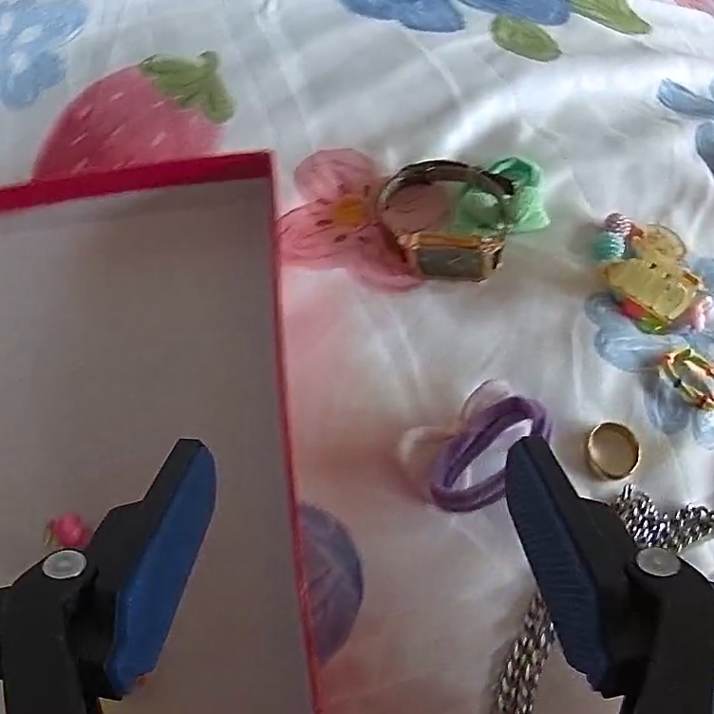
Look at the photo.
1. Quick one: is the watch near (437, 254) under 14 cm wide?
[A] No [B] Yes
B
2. How far is the red shallow box near (20, 349) from me, looking through this camera?
[A] 21.0 cm [B] 30.6 cm
A
3. Checking: how far is the watch near (437, 254) from my camera right now?
[A] 23.9 cm [B] 14.4 cm
A
